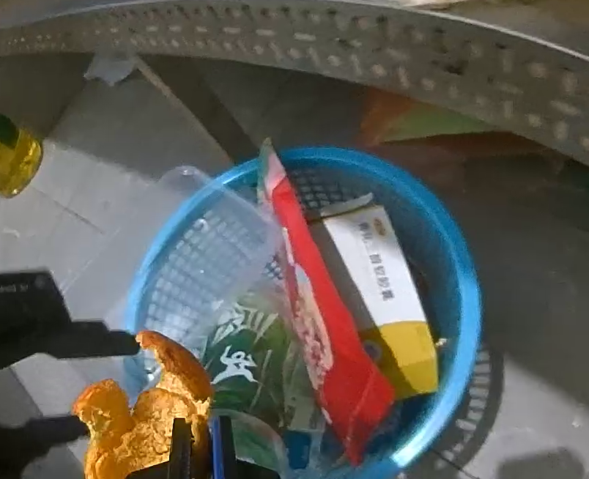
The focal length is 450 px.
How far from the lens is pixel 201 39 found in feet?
0.839

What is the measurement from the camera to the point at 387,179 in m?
0.303

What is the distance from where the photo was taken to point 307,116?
24.58 inches

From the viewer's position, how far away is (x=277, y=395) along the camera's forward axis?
252mm

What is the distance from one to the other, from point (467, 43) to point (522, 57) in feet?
0.072

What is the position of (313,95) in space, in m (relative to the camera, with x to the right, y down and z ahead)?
(0.033, -0.209, 0.637)

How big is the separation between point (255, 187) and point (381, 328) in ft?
0.476

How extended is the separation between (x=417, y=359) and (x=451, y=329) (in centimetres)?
2.9

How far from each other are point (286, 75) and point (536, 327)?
1.622 feet

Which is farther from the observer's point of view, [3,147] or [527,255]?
[3,147]

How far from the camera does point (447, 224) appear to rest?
273 mm

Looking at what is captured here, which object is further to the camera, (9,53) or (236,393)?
(9,53)

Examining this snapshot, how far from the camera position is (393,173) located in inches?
11.83

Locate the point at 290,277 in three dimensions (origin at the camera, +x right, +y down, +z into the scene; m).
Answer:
(-0.003, 0.026, 0.303)

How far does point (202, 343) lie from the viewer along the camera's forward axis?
0.302m

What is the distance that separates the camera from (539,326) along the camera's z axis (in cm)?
41.0

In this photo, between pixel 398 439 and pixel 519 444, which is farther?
pixel 519 444
